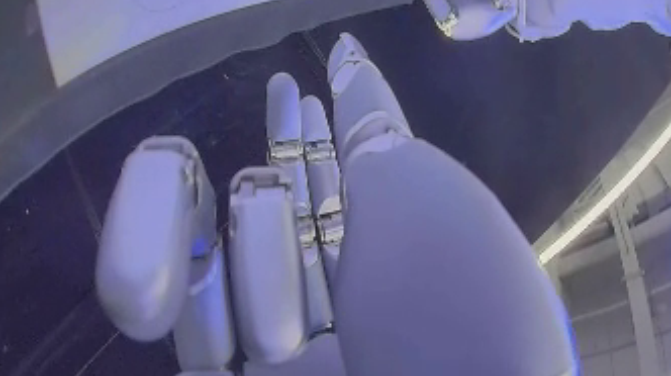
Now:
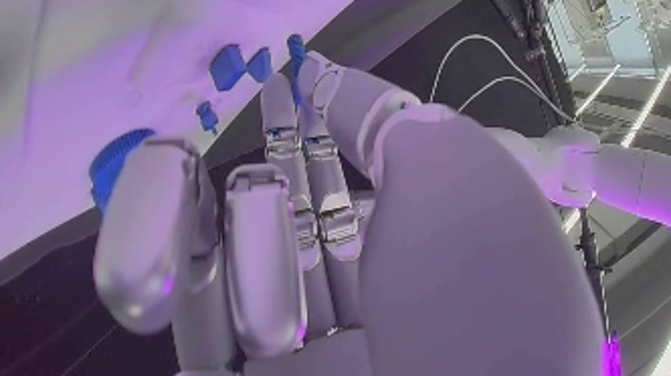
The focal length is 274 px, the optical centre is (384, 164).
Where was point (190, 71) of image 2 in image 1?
out of view
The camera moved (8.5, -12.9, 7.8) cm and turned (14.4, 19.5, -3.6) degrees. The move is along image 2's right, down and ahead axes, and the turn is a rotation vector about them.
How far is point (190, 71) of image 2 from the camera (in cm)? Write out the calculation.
Match in image 1: out of view, so can't triangulate
Estimated depth: about 15.2 cm
